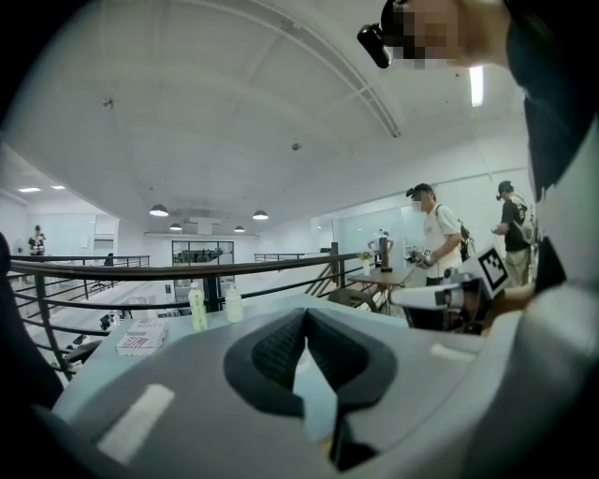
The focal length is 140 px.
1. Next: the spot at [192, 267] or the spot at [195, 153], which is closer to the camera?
Going with the spot at [192, 267].
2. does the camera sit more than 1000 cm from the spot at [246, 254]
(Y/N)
N
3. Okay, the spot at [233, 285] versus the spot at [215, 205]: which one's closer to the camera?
The nearer one is the spot at [233, 285].
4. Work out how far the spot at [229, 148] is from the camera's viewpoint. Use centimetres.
It's 292 cm away.
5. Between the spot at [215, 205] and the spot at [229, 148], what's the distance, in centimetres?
Around 354 cm, point to point.
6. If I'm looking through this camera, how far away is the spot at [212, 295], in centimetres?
Its depth is about 80 cm.
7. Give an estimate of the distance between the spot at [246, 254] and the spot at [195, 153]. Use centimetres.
Just about 439 cm.
